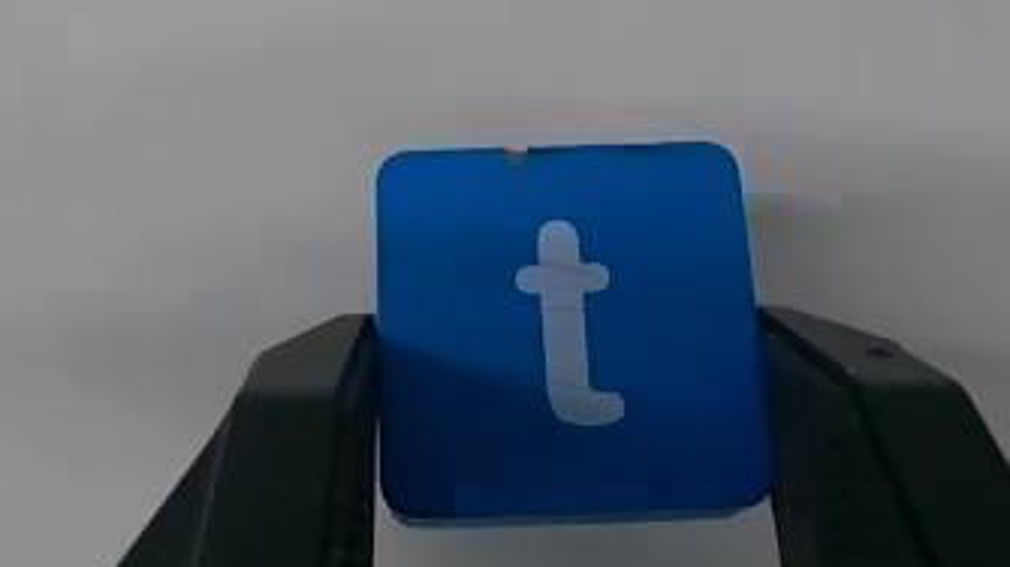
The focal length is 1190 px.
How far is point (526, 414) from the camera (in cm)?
9.4
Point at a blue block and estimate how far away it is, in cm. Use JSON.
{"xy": [565, 294], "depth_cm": 9.6}
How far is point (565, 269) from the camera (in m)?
0.097
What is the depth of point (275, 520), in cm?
6.7
